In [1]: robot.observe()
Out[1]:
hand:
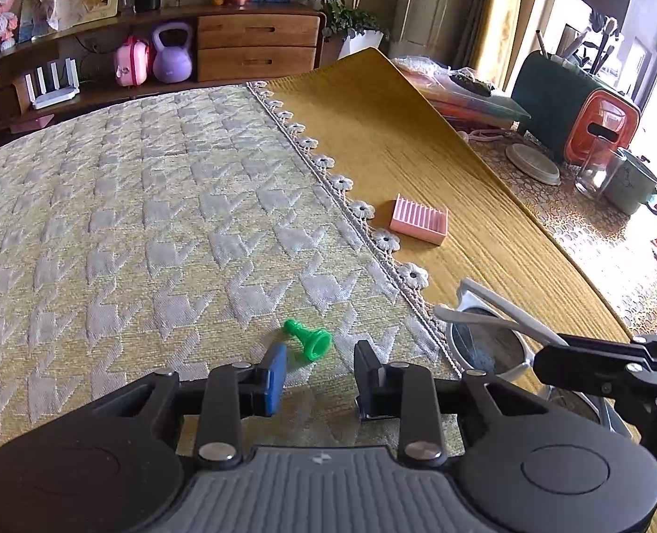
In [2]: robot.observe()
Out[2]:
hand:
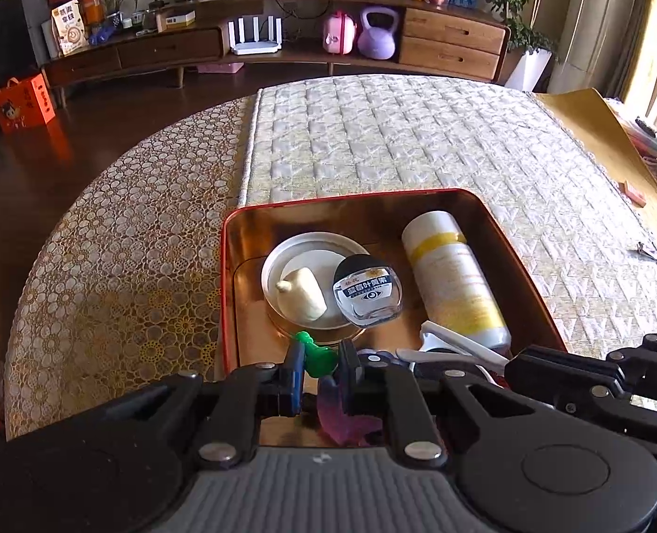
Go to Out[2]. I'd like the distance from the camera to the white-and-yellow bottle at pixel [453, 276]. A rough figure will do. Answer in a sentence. The white-and-yellow bottle at pixel [453, 276] appears at a camera distance of 208 millimeters.
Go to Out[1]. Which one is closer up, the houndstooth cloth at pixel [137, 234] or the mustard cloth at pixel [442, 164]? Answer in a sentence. Of the houndstooth cloth at pixel [137, 234] and the mustard cloth at pixel [442, 164], nearest the camera position is the houndstooth cloth.
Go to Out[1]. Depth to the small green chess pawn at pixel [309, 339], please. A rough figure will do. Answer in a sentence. The depth at the small green chess pawn at pixel [309, 339] is 175 millimeters.
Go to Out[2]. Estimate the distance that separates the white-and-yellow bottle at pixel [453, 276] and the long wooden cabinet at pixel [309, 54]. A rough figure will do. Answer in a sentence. The white-and-yellow bottle at pixel [453, 276] and the long wooden cabinet at pixel [309, 54] are 1629 millimeters apart.
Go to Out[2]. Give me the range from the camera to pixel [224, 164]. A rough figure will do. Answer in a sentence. The range from the camera to pixel [224, 164] is 360 millimeters.
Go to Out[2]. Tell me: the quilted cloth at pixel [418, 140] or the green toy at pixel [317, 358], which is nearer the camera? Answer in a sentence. Between the quilted cloth at pixel [418, 140] and the green toy at pixel [317, 358], the one more in the foreground is the green toy.
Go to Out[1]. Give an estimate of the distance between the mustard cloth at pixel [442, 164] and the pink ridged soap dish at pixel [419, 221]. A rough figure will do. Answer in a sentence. As the crow flies, the mustard cloth at pixel [442, 164] to the pink ridged soap dish at pixel [419, 221] is 119 millimeters.
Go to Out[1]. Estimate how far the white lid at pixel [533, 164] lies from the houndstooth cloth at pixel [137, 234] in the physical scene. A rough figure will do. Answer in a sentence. The vector from the houndstooth cloth at pixel [137, 234] to the white lid at pixel [533, 164] has a length of 439 millimeters.
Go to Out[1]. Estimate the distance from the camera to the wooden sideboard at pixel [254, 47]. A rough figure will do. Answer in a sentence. The distance from the camera to the wooden sideboard at pixel [254, 47] is 1202 millimeters.
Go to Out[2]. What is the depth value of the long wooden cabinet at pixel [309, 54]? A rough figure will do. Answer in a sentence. The distance between the lens and the long wooden cabinet at pixel [309, 54] is 1465 millimeters.
